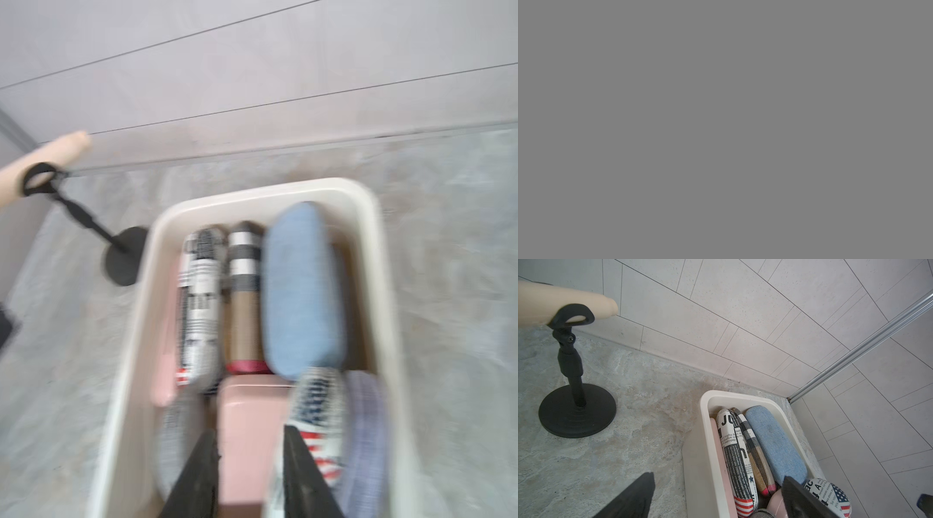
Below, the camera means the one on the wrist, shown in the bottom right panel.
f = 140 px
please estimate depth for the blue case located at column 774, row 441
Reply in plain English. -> Seen from the camera, the blue case located at column 774, row 441 lies at a depth of 300 mm.
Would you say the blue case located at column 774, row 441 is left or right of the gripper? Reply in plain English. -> Horizontally, the blue case located at column 774, row 441 is offset from the gripper to the right.
